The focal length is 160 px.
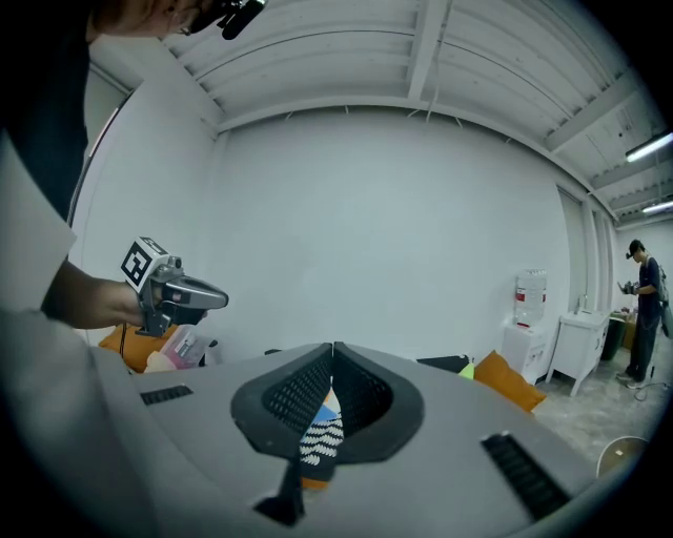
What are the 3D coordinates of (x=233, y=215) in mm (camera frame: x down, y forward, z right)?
(-450, 1228, -906)

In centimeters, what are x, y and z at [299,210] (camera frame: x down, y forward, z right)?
(-43.3, 116.9, -28.7)

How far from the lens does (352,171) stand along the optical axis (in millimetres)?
1147

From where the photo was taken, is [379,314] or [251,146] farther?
[251,146]

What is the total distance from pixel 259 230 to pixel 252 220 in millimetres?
120

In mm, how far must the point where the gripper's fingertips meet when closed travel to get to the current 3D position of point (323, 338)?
1096

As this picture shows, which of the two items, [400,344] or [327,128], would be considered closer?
[400,344]

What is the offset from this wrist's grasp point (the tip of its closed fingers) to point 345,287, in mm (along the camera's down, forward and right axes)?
(93, 999, 70)

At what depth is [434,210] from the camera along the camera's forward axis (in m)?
1.07

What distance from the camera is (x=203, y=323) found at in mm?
1199

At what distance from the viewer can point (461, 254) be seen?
3.404ft

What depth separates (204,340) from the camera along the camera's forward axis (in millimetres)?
875

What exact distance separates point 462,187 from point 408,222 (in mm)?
643

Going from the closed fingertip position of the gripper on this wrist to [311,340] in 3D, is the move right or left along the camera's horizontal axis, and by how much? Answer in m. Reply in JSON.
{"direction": "left", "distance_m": 0.174}

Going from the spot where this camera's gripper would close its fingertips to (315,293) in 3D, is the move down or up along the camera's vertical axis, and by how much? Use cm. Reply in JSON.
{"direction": "down", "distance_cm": 14.1}

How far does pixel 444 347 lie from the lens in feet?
3.29

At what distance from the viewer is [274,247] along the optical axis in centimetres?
117.3

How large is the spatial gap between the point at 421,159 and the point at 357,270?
1.10 metres

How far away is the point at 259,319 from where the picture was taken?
45.25 inches

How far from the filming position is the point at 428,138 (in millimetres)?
1107

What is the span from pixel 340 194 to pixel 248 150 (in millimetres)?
1098

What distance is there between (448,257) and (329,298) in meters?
0.94

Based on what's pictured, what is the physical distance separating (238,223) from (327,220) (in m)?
0.79

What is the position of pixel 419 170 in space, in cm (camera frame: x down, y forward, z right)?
(-78.9, 110.0, 67.8)
